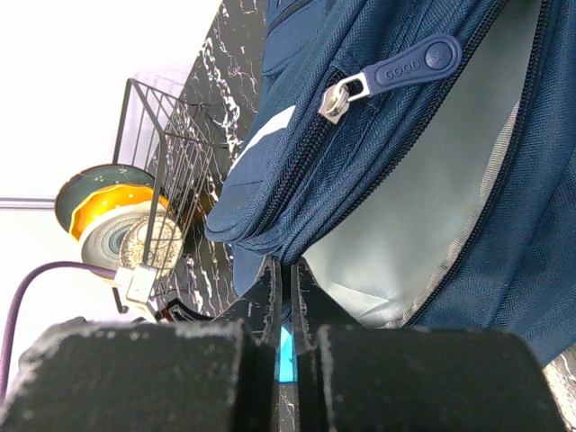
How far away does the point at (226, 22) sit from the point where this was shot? 59.7 centimetres.
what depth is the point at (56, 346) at 3.3 centimetres.
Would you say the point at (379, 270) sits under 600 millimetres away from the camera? Yes.
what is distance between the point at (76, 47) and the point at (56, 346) 71.6 centimetres.
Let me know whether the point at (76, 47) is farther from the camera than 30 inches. No.
